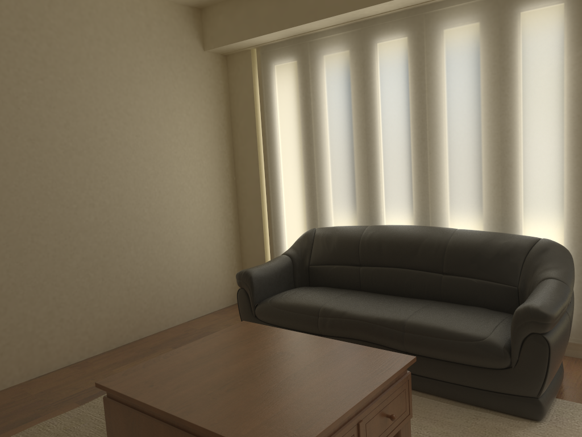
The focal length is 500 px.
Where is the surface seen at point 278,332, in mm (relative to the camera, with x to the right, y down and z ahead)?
(-76, 675, 3000)

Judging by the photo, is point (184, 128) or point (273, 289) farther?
point (184, 128)

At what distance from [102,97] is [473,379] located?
3.46 m

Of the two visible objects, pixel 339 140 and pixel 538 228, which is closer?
pixel 538 228

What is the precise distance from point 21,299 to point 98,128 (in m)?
1.45

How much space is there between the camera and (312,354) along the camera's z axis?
8.60 feet

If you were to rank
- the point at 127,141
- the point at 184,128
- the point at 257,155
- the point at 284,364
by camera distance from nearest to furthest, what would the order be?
the point at 284,364, the point at 127,141, the point at 184,128, the point at 257,155

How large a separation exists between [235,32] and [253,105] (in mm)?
719

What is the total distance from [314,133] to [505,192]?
175 cm

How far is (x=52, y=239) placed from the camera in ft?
12.6

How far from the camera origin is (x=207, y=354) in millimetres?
2719

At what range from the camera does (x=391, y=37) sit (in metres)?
4.03

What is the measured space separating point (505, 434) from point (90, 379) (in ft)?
9.12

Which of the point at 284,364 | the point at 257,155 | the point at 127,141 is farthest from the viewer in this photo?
the point at 257,155

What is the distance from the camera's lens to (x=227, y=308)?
5.25 meters

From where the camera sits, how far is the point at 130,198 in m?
4.36

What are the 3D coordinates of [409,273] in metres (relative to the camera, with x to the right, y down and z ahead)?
(0.88, 0.41, 3.72)

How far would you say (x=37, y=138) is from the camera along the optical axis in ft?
12.2

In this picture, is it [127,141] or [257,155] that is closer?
[127,141]

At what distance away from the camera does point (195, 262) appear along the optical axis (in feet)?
16.2

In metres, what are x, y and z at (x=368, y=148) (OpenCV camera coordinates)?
(0.66, -0.59, 4.29)

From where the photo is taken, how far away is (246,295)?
399cm

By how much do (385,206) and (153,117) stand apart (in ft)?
7.22
